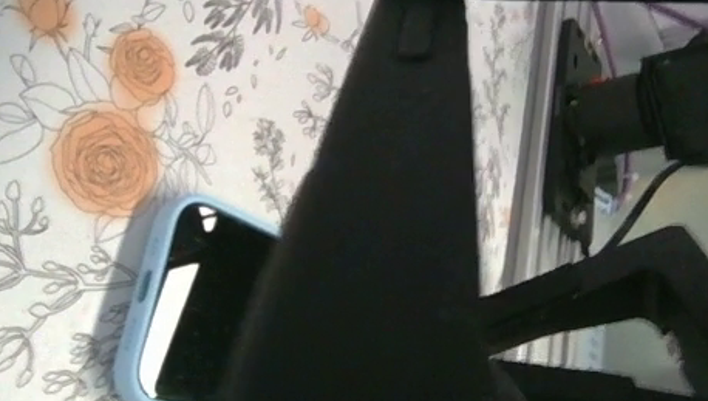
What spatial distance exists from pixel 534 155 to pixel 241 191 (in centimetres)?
28.2

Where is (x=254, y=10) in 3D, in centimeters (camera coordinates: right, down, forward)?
(-4.4, -8.6, 29.9)

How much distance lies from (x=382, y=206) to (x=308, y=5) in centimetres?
28.6

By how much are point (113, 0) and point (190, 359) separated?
132 millimetres

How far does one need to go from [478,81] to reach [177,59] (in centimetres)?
24.2

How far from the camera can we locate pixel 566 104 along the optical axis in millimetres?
528

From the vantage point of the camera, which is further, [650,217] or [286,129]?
[650,217]

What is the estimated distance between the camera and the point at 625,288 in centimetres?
15.4

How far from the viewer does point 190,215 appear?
24.7cm

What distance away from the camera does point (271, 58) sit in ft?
0.998

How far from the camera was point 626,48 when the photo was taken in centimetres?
70.6

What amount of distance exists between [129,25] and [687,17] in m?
0.711

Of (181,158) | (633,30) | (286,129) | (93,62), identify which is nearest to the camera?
(93,62)

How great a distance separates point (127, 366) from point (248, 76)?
129 mm

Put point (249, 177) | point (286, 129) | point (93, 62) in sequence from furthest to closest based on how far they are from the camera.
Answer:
1. point (286, 129)
2. point (249, 177)
3. point (93, 62)

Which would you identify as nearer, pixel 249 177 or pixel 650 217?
pixel 249 177

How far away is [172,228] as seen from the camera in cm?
23.8

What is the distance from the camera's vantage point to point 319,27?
33.2cm

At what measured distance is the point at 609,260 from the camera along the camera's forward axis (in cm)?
15.7

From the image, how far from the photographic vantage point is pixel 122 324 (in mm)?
233

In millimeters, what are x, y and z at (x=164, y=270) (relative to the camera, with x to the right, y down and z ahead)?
(-64, 23, 235)

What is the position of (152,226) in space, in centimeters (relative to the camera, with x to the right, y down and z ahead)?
(-7.2, 0.9, 24.7)

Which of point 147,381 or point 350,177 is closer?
point 350,177
